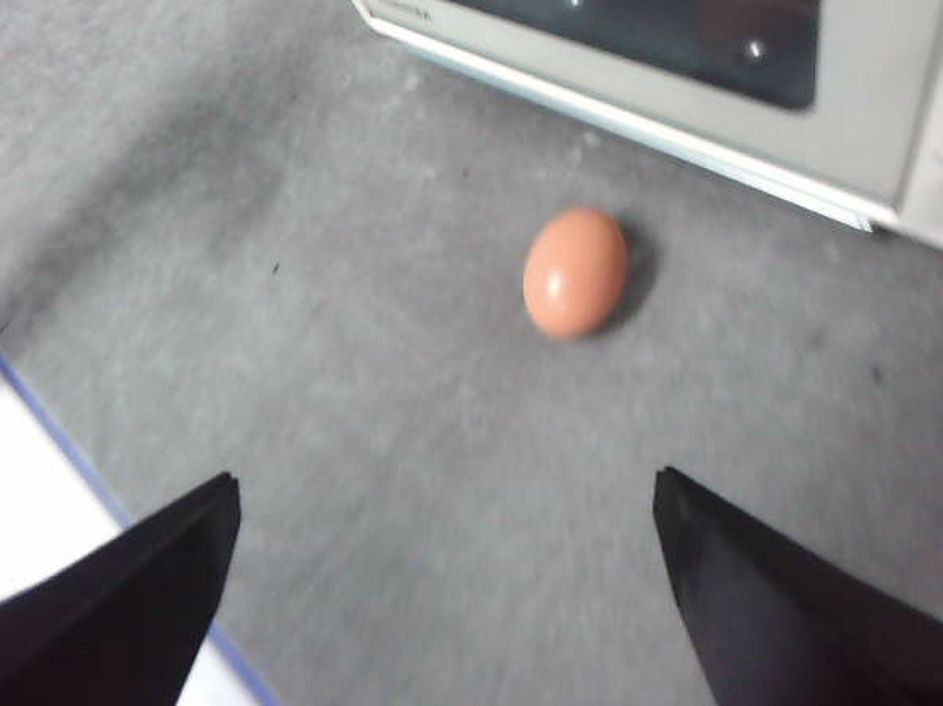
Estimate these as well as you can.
Robot, how far are your fingertips from the egg at <573, 274>? Tell me briefly.
=> Around 19.6 cm, I'd say.
How much lateral travel brings the tool tip in line with the cream TOSHIBA toaster oven? Tell me briefly.
=> 11.2 cm right or so.
Which vertical adjustment, up or down in the camera picture, aims the jaws straight at the cream TOSHIBA toaster oven? Tell me briefly.
=> Direction: up.
What is the remaining forward travel for the fingers to reach the cream TOSHIBA toaster oven? Tell me briefly.
=> Close to 15.9 cm.
